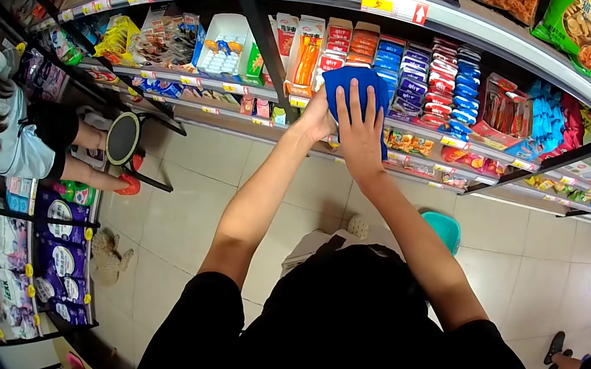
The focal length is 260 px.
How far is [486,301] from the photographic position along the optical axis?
1.078 meters

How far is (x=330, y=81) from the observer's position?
1.368 ft

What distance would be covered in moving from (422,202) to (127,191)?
1894mm

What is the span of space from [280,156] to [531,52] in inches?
17.41

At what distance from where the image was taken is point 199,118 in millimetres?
1522

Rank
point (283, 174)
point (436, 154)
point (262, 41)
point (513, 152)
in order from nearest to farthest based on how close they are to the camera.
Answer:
point (283, 174) → point (262, 41) → point (513, 152) → point (436, 154)

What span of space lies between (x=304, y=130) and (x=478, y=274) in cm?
136.9

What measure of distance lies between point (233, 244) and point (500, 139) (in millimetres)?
677

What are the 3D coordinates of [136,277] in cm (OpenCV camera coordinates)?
(-116.7, 68.1, 151.4)

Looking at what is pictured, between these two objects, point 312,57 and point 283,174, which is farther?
point 312,57

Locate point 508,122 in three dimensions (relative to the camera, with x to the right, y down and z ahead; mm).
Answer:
(534, -150, 478)

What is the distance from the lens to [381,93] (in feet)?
1.416

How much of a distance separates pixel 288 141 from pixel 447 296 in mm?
331

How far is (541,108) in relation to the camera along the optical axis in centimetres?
44.7

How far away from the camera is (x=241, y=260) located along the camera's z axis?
0.317 meters

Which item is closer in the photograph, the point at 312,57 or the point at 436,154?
the point at 312,57

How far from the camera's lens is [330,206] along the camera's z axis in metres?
1.369

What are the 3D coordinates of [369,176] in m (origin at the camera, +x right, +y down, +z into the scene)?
(0.113, -0.012, 0.386)

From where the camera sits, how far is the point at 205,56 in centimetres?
74.6

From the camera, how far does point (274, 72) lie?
0.592 metres

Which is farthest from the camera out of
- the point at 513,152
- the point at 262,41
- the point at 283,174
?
the point at 513,152

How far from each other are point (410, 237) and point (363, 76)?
285mm
